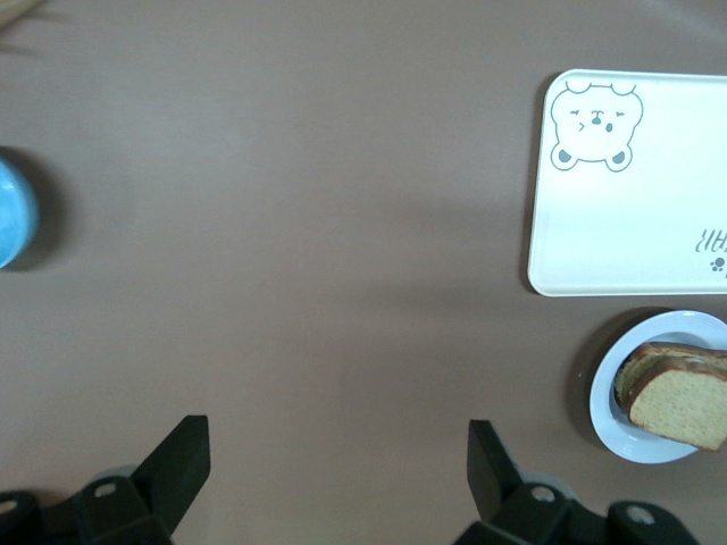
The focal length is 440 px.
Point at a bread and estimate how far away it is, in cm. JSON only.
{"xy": [670, 385], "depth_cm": 53.0}
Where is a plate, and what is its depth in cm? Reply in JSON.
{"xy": [693, 328], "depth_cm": 56.2}
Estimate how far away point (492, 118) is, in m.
0.506
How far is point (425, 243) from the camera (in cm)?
53.1
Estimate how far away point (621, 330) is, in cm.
58.5
